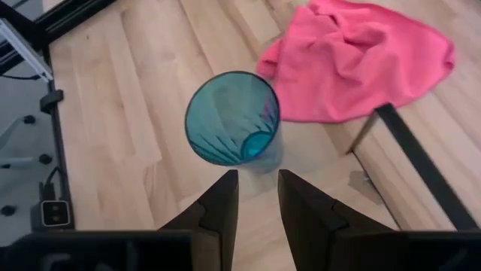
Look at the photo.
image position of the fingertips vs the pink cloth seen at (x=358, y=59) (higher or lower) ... Lower.
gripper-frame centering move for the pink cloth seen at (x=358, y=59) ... Right: 15.5 centimetres, up: 4.0 centimetres.
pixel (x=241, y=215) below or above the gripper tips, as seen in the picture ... Below.
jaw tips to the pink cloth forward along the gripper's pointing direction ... 25.9 centimetres.
